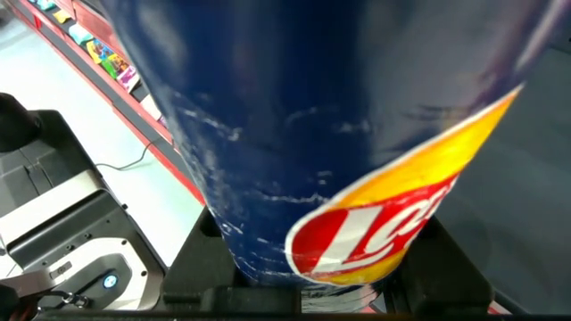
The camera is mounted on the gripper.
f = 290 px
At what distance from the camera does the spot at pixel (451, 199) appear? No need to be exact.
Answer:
~240 millimetres
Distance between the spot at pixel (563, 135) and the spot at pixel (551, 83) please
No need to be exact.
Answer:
~71 millimetres
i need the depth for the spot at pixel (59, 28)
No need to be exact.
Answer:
~1251 millimetres
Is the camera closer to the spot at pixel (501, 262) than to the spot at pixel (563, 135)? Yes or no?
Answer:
yes
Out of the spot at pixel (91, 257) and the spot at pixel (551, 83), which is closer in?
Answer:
the spot at pixel (551, 83)
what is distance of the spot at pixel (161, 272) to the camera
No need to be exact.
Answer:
~396 millimetres
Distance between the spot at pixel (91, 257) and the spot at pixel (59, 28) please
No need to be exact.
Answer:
~1304 millimetres
